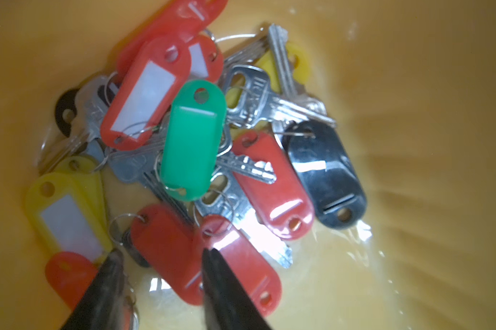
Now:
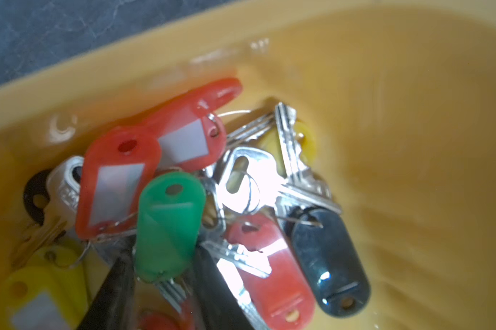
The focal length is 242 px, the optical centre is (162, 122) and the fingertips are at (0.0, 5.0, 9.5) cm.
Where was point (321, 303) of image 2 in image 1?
[319, 214]
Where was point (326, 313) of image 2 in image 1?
[324, 224]
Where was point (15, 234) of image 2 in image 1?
[43, 147]
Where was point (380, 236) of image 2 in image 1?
[374, 144]
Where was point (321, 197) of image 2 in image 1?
[315, 111]
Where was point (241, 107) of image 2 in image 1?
[236, 32]
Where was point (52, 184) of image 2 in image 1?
[79, 100]
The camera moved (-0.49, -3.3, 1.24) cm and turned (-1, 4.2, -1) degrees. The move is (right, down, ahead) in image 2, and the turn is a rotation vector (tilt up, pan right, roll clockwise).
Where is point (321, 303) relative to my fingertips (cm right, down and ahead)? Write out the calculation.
Same point in image 1: (319, 214)
Lens distortion: small
Without the rotation = (319, 214) rotated by (1, -4.2, 1) degrees = (293, 208)
Disparity in y = 208 − 303 = -95 px
Pixels from centre = 208 − 122 = 86 px
Depth = (focal length × move down − pixels from centre × move ahead) ÷ disparity = (242 × (-3.3) − 86 × 1.24) ÷ (-95) = (-798.6 − 106.64) ÷ (-95) = -905.24 ÷ (-95) = 9.5 cm
Right of the camera ≈ 6.3 cm
Down from the camera ≈ 6.8 cm
Offset = (right, down, depth) − fingertips = (6.3, 6.8, 9.5) − (0.0, 5.0, 9.5) = (6.3, 1.8, 0.0) cm
Is that point where the fingertips would close? no
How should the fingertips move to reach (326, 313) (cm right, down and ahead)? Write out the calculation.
Same point in image 1: (324, 224)
Lens distortion: small
Without the rotation = (324, 224) rotated by (1, -4.2, 1) degrees = (297, 217)
Disparity in y = 217 − 313 = -96 px
Pixels from centre = 217 − 122 = 95 px
Depth = (focal length × move down − pixels from centre × move ahead) ÷ disparity = (242 × (-3.3) − 95 × 1.24) ÷ (-96) = (-798.6 − 117.8) ÷ (-96) = -916.4 ÷ (-96) = 9.5 cm
Right of the camera ≈ 6.5 cm
Down from the camera ≈ 7.1 cm
Offset = (right, down, depth) − fingertips = (6.5, 7.1, 9.5) − (0.0, 5.0, 9.5) = (6.5, 2.1, 0.0) cm
Is that point where the fingertips would close? no
